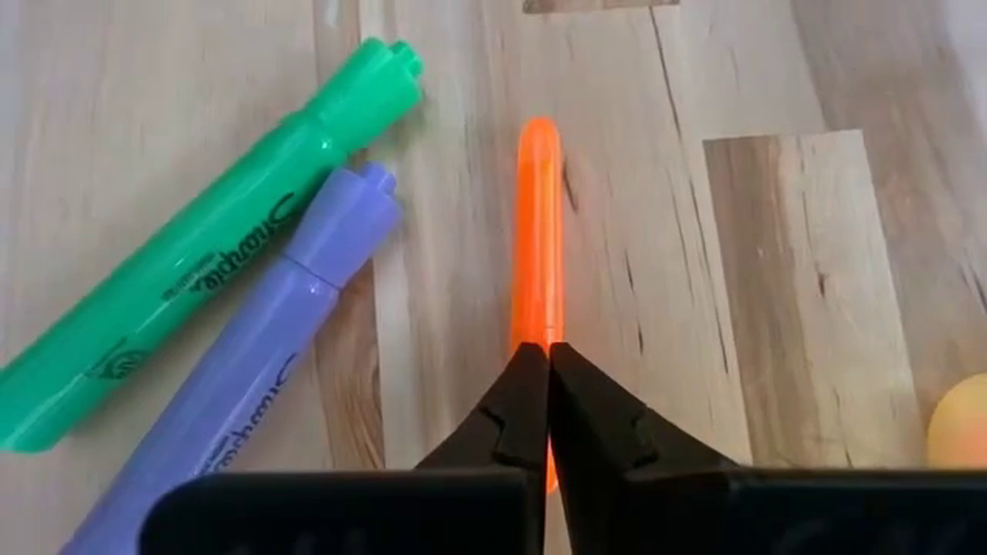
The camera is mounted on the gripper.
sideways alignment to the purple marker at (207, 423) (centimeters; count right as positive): -6
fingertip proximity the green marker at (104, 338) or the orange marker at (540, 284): orange marker
